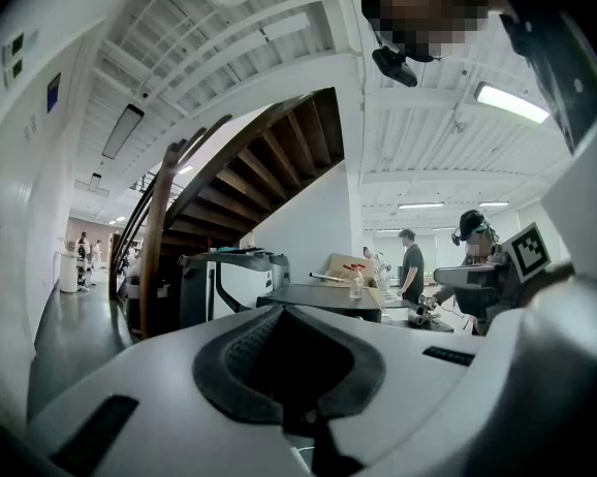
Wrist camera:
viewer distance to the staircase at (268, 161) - 1549 millimeters.
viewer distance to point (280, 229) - 2298 millimeters.
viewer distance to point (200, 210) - 1534 millimeters.
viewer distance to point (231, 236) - 2326 millimeters.
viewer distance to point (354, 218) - 2317 millimeters.
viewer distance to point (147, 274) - 1121 millimeters.
